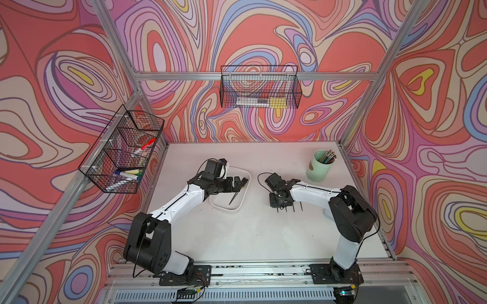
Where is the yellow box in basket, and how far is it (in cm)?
(274, 100), 92.6 cm
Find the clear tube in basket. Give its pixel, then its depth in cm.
(261, 102), 83.4 cm
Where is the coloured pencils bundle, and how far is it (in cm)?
(329, 156), 91.6 cm
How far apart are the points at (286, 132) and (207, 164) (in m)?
0.698
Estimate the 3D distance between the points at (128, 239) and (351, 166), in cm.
119.6
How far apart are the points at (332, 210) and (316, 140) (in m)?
0.846
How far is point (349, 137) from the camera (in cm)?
120.1
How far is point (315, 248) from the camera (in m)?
0.837
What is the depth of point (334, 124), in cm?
116.9
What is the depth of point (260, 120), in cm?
114.7
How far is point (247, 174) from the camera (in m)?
1.001
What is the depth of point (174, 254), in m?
0.555
